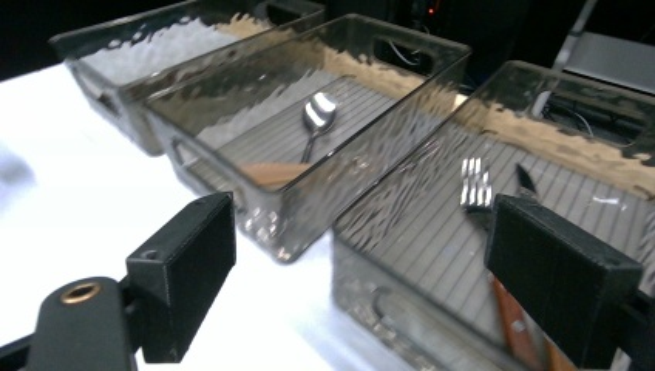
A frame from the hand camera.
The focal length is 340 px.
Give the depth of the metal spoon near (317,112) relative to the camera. About 13.4in from the camera.
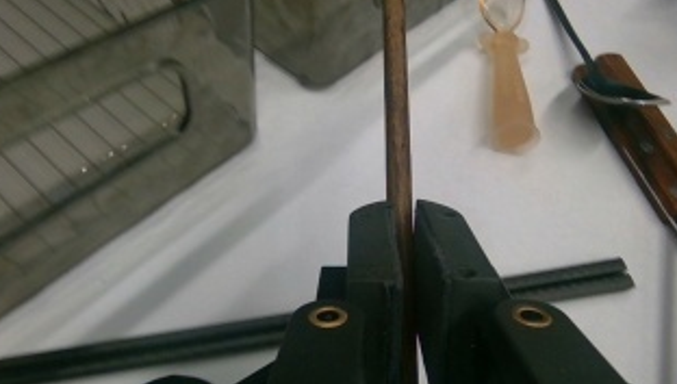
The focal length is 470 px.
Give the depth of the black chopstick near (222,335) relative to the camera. About 6.1in from the camera.
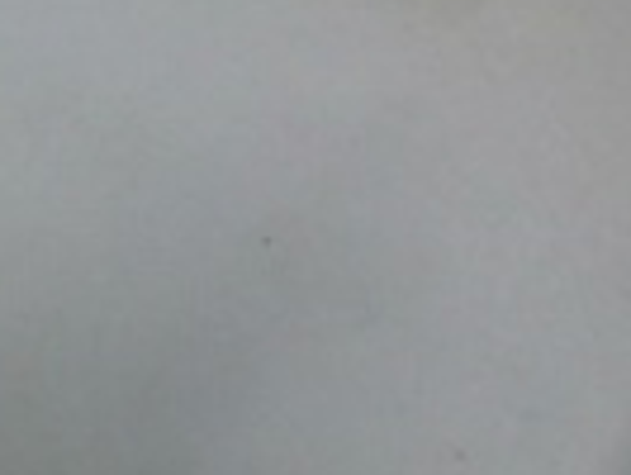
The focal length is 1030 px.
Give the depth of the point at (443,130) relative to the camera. About 6.3in from the camera.
